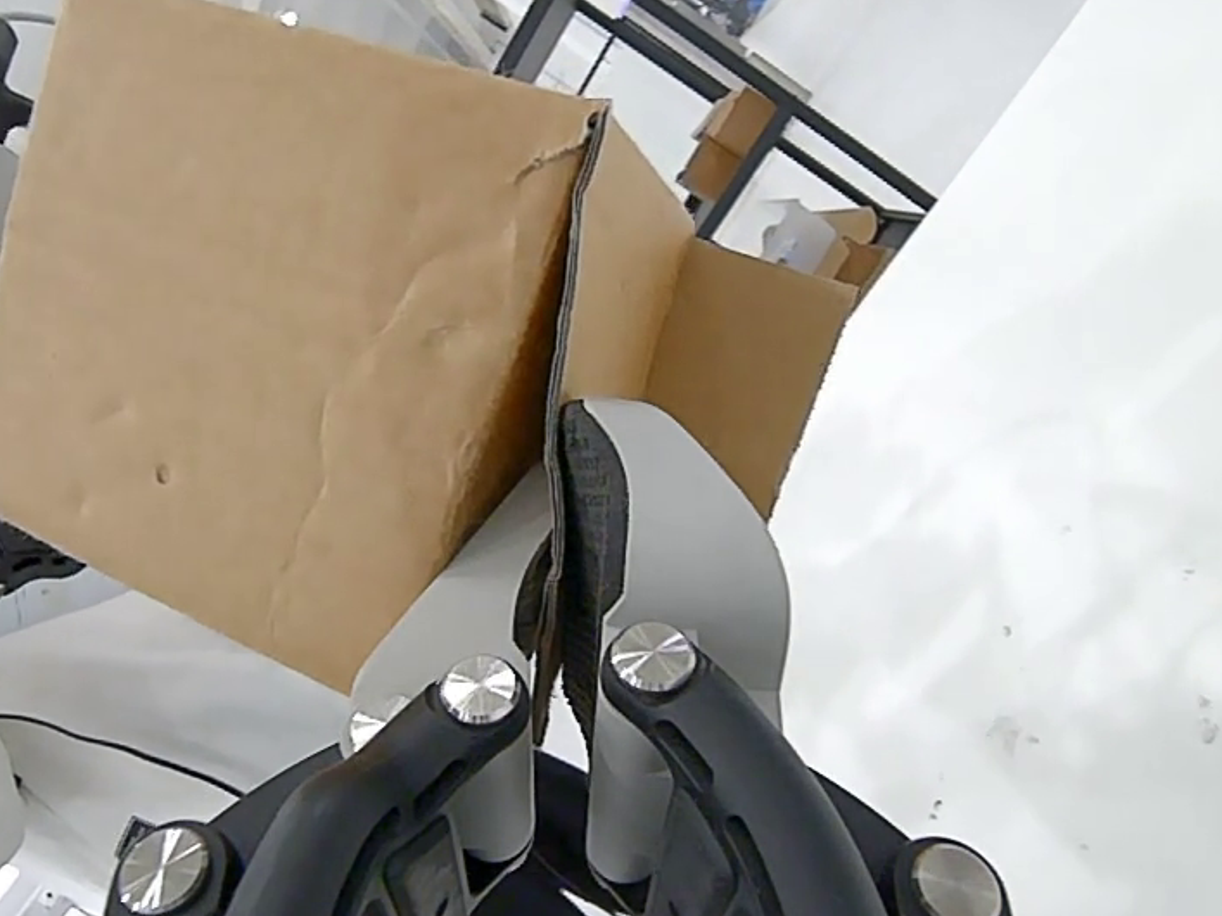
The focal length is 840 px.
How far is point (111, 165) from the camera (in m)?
0.118
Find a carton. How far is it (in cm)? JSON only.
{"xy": [305, 286], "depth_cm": 11.2}
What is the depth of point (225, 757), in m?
0.767
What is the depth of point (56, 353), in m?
0.123
